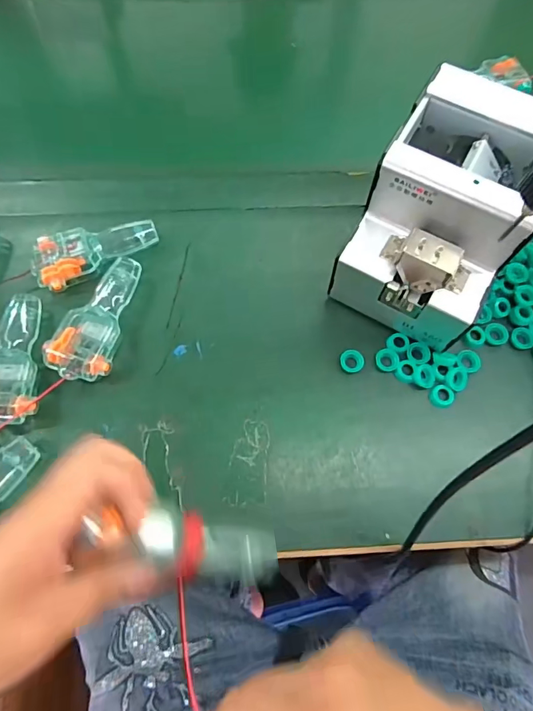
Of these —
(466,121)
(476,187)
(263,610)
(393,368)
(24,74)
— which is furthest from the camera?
(24,74)

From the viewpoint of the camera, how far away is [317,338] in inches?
16.84

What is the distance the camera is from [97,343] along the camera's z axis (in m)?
0.397

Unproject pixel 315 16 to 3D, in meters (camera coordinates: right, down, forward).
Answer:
(0.190, -1.323, 1.594)

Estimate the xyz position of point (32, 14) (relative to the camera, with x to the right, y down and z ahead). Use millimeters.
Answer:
(-596, -873, 1067)

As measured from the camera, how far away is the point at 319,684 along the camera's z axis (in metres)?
0.211

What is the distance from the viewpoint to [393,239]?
1.212 ft

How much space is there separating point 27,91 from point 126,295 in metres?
1.133

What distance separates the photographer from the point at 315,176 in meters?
0.486

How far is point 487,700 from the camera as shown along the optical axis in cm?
44.7

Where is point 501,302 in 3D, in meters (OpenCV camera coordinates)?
(0.238, -0.055, 0.431)

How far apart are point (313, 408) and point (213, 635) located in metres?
0.281

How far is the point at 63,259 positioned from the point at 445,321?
367mm

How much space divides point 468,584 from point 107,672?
40.2cm

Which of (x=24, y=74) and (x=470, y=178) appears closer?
(x=470, y=178)

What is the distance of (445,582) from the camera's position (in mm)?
534

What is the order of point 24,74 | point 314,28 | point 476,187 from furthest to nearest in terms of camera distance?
point 314,28 → point 24,74 → point 476,187

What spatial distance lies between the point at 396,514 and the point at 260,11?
143.8 centimetres

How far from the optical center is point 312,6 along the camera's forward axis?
1535 mm

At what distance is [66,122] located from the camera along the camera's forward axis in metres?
1.301

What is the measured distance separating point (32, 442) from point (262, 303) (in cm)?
24.1

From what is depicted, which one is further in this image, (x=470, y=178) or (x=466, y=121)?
(x=466, y=121)

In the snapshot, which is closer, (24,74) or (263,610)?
(263,610)
